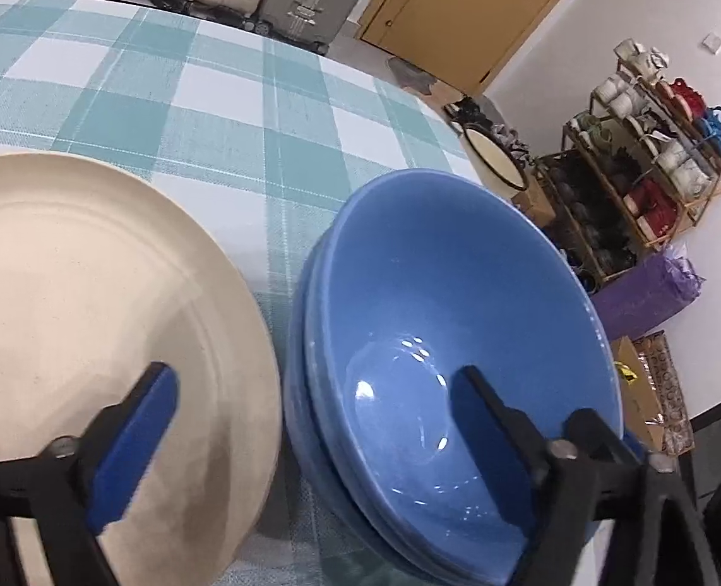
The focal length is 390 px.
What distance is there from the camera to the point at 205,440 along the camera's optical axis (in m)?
0.169

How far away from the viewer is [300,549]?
181 millimetres

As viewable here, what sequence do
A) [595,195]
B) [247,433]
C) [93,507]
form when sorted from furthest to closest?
[595,195], [247,433], [93,507]

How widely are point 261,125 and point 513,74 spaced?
2803mm

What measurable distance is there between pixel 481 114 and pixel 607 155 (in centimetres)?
89.6

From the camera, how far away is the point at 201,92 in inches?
12.54

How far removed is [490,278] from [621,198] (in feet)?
5.485

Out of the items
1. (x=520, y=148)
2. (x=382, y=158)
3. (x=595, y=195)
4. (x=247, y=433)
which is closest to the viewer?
(x=247, y=433)

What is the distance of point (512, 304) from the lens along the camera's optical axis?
239mm

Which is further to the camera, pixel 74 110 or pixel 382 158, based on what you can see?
pixel 382 158

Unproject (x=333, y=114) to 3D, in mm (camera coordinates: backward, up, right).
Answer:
(-416, 206, -28)

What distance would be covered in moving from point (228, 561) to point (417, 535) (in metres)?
0.087

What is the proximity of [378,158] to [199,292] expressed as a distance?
0.935 ft

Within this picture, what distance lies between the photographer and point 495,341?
0.796 feet

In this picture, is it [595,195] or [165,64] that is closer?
[165,64]

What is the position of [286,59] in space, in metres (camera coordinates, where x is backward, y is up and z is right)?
(-0.435, 0.305, -0.090)

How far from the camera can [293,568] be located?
0.173 meters

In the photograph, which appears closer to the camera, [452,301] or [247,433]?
[247,433]

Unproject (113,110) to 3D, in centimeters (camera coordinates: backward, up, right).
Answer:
(-25.0, 15.2, -20.4)

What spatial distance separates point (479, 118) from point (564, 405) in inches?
90.10

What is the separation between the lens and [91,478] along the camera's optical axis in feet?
0.190

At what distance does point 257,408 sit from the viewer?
0.179 m

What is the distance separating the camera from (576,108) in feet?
6.227
